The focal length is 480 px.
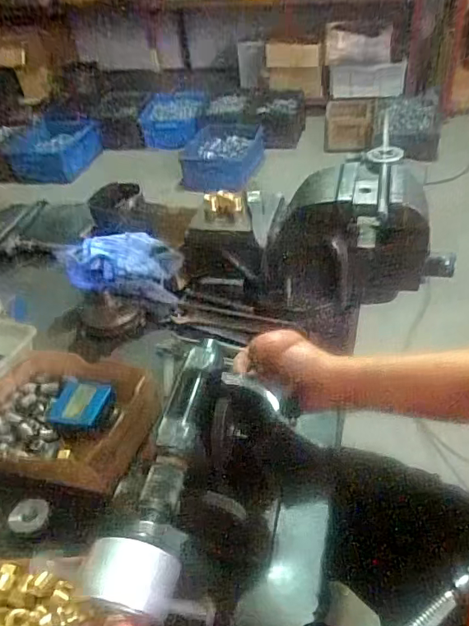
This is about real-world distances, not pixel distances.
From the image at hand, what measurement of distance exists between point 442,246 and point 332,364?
10.31 inches

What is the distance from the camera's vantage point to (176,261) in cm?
67.6

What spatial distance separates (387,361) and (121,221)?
1.532 ft

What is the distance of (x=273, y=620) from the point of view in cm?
34.3

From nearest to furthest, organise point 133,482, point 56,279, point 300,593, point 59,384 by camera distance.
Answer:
point 300,593 < point 133,482 < point 59,384 < point 56,279

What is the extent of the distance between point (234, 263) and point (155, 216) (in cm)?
18.1

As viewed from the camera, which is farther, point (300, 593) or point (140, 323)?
point (140, 323)

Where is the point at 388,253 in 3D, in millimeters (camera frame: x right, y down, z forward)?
(194, -72, 607)

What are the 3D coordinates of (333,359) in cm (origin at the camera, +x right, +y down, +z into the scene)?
(9.4, 4.4, 44.6)

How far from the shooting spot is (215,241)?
24.88 inches

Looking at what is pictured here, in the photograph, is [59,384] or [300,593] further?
[59,384]

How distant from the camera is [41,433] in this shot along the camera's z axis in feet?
1.74

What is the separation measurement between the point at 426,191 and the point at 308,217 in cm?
13.3

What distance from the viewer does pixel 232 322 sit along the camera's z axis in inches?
25.80

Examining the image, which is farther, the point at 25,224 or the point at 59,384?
the point at 25,224

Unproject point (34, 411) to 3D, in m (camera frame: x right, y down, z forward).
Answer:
(-0.218, 0.112, 0.554)

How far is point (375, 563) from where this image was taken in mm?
482

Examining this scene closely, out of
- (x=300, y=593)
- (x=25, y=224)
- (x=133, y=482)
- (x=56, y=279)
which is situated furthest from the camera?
(x=25, y=224)

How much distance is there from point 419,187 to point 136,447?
0.42 m

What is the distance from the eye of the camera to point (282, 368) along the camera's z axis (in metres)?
0.44

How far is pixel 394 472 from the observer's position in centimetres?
51.3

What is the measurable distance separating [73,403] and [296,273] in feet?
1.02

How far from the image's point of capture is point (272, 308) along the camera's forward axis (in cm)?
66.9
